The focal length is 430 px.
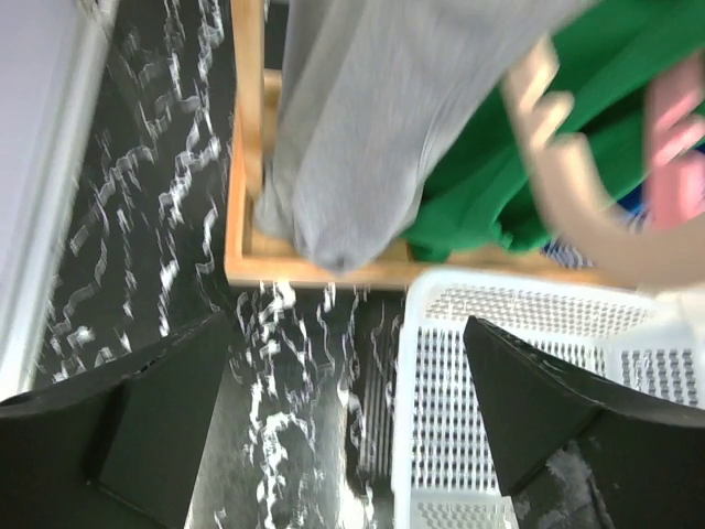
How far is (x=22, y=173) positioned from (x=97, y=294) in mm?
151

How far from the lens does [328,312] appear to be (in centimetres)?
49.4

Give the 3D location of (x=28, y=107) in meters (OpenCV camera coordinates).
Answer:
(-0.355, -0.176, 0.463)

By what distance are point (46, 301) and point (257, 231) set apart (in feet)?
0.739

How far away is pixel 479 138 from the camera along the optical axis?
27.8 cm

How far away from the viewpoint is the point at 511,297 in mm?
450

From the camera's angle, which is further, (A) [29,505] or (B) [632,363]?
(B) [632,363]

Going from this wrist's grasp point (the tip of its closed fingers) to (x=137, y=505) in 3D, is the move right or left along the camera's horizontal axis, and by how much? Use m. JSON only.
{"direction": "left", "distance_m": 0.041}

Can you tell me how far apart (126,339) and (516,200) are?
1.310 feet

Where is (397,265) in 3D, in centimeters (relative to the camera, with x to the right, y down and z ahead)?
(5.0, -0.4, 50.0)

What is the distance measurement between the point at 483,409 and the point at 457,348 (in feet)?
1.290

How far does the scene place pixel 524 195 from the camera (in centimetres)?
24.5

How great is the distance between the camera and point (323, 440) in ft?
1.502

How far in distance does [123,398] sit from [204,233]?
432 mm

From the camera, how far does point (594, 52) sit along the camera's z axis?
191mm

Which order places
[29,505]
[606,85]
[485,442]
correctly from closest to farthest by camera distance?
[29,505] < [606,85] < [485,442]

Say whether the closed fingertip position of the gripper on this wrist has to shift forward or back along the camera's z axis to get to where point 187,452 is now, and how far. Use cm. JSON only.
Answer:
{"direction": "back", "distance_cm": 4.0}

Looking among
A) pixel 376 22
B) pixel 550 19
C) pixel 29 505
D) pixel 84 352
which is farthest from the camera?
pixel 84 352

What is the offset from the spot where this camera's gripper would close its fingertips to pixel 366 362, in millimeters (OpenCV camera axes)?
(16, 87, 339)

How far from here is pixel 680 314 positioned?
1.524ft

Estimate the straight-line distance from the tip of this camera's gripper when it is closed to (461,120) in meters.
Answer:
0.130

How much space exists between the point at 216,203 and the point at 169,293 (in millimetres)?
116

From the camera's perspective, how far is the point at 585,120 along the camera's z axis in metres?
0.190

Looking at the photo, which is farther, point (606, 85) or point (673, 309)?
point (673, 309)

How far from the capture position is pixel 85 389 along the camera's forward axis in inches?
3.07

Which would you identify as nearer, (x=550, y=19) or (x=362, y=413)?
(x=550, y=19)

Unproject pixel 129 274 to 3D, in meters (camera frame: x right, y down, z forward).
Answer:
(-0.241, 0.007, 0.458)
